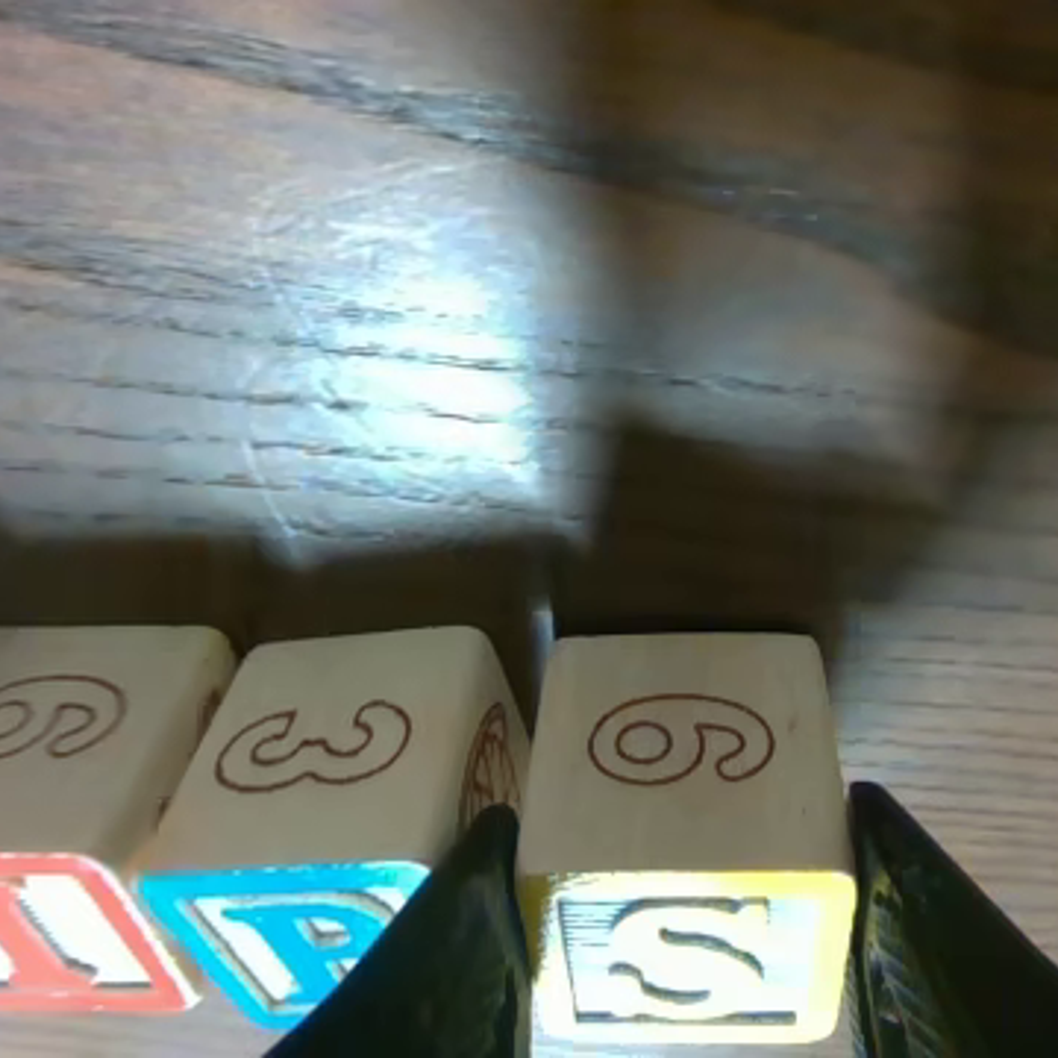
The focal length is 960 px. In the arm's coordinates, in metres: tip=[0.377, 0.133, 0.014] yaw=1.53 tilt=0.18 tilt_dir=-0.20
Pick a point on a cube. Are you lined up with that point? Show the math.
Cube: at (683, 850)
Spot straight below the gripper: (655, 874)
Error right in the image ≈ 0.004 m
Error up in the image ≈ 0.012 m
Image right, in the arm's axes = (cos(yaw), sin(yaw)) = (cos(1.53), sin(1.53)) = (0.041, 0.999)
Image up, in the arm's axes = (-sin(yaw), cos(yaw)) = (-0.999, 0.041)
Move = error right × image right + error up × image up = 0.004 × (0.041, 0.999) + 0.012 × (-0.999, 0.041) = (-0.012, 0.004) m
Goal = tip + move = (0.377, 0.133) + (-0.012, 0.004) = (0.365, 0.137) m
Length of the move = √((-0.012)² + 0.004²) = 0.013 m
Lined up (within 0.02 m)? 0.013 < 0.02, so yes
